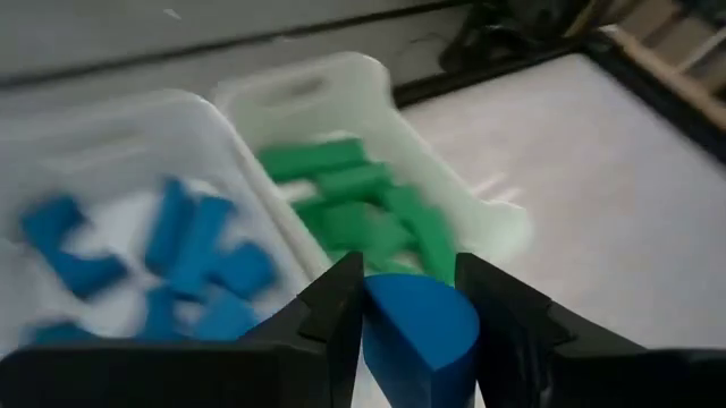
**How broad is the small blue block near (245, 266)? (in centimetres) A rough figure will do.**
3 centimetres.

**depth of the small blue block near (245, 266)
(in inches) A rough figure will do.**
9 inches.

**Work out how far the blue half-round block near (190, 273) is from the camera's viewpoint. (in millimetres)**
230 millimetres.

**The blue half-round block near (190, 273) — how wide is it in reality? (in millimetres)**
24 millimetres.

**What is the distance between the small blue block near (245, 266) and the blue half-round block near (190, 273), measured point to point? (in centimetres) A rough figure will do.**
3 centimetres.

